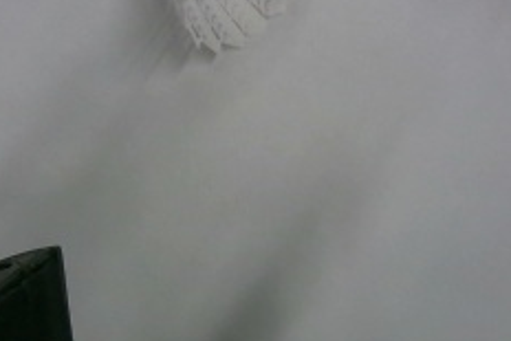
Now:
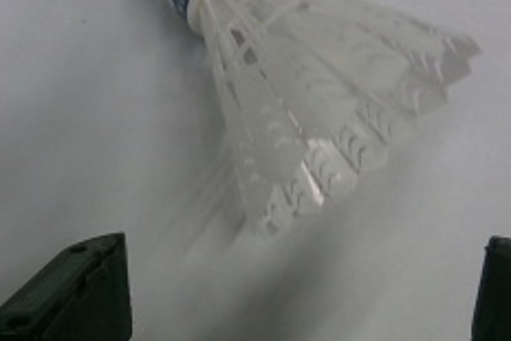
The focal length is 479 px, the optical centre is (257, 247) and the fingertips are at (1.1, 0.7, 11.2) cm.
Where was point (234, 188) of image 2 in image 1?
[179, 33]
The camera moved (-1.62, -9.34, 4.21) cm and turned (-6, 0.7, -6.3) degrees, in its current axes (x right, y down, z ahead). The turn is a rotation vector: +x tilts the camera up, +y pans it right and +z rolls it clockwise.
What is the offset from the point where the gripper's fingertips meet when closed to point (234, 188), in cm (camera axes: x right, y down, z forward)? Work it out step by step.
Match in image 1: (179, 33)
Lens distortion: small
Without the rotation = (179, 33) rotated by (6, -0.7, 6.3) degrees = (197, -39)
Disparity in y = -39 - 188 = -227 px
Pixels from centre = -39 - 247 = -286 px
Depth = (focal length * move down - pixels from centre * move ahead) / disparity = (479 * (-9.34) - (-286) * 4.21) / (-227) = (-4473.86 - (-1204.06)) / (-227) = -3269.8 / (-227) = 14.4 cm
Right of the camera = (x - centre x) * depth / focal length = (234 - 257) * 14.4 / 479 = -0.7 cm
Down from the camera = (y - centre y) * depth / focal length = (188 - 247) * 14.4 / 479 = -1.8 cm
From the fingertips = (right, down, depth) - fingertips = (-0.7, -1.8, 14.4) - (1.1, 0.7, 11.2) = (-1.8, -2.5, 3.2) cm
Between the fingers? no
